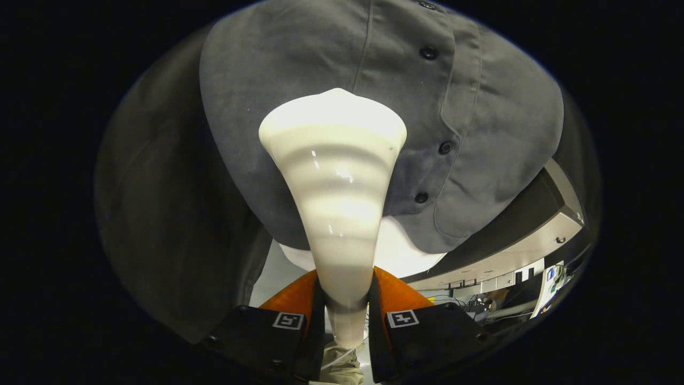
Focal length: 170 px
<question>What is the distance between the camera and the point at (456, 153)?
1. 5.9 inches
2. 11.3 inches
3. 3.1 inches</question>
<answer>1.</answer>
<question>Need depth of the point at (432, 168) from the camera.
1. 3.1 inches
2. 6.4 inches</question>
<answer>2.</answer>
<question>what depth is the point at (468, 205) at
1. 3.4 inches
2. 7.3 inches
3. 1.5 inches
4. 0.7 inches</question>
<answer>2.</answer>
<question>Camera distance of the point at (336, 79)?
1. 8.1 inches
2. 4.4 inches
3. 15.1 inches
4. 28.0 inches</question>
<answer>2.</answer>
<question>From the camera's point of view, is the point at (477, 194) or the point at (465, 141) farther away?
1. the point at (477, 194)
2. the point at (465, 141)</question>
<answer>1.</answer>
<question>Is the point at (337, 293) more than 7 inches from where the picture was taken?
1. Yes
2. No</question>
<answer>2.</answer>
